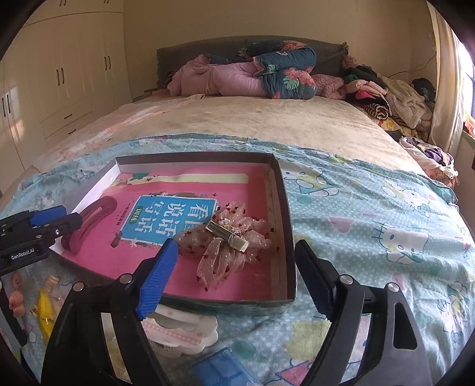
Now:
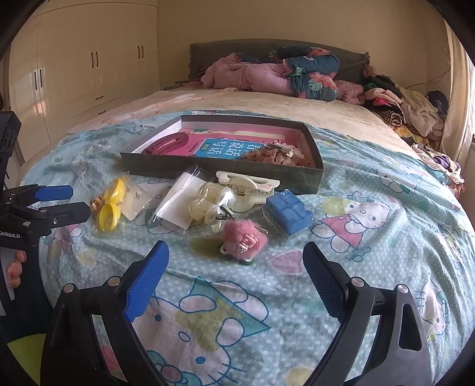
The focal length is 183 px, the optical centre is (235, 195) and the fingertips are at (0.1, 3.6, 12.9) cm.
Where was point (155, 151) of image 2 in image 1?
[75, 236]
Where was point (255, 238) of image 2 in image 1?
out of view
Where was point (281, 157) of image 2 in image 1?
[229, 255]
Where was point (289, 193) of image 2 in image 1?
[226, 356]
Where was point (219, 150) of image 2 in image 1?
[150, 223]
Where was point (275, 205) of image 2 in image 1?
[204, 380]
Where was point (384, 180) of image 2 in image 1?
[392, 255]
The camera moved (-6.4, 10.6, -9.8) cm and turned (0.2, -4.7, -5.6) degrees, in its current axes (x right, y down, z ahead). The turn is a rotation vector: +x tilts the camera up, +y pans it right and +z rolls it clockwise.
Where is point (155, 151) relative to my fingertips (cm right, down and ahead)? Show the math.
Same point in image 1: (75, 236)
Lens distortion: too large to triangulate
Depth by eye ≈ 27.3 cm
Right of the camera ≈ -13.2 cm
Down from the camera ≈ -7.1 cm
Offset = (right, down, depth) - fingertips = (-13.2, -7.1, 27.3) - (0.1, 3.6, 12.9) = (-13.3, -10.7, 14.4) cm
Is that point where the fingertips would close? no
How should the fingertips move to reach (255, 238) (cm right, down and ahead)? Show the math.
Same point in image 1: out of view, so can't triangulate
Depth by eye ≈ 14.1 cm
Right of the camera ≈ 1.6 cm
Down from the camera ≈ 3.5 cm
Offset = (right, down, depth) - fingertips = (1.6, 3.5, 14.1) - (0.1, 3.6, 12.9) = (1.5, -0.1, 1.2) cm
Is that point where the fingertips would close? maybe
